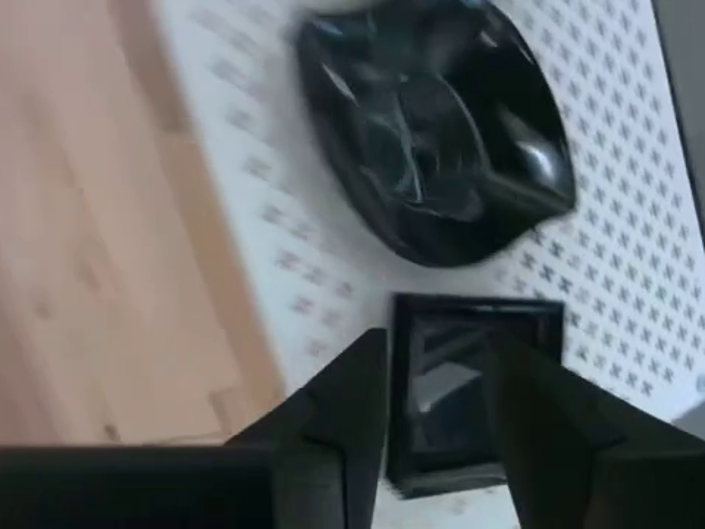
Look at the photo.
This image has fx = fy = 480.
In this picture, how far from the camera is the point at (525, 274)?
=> 0.194 metres
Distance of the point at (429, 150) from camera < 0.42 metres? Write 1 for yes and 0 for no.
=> 1
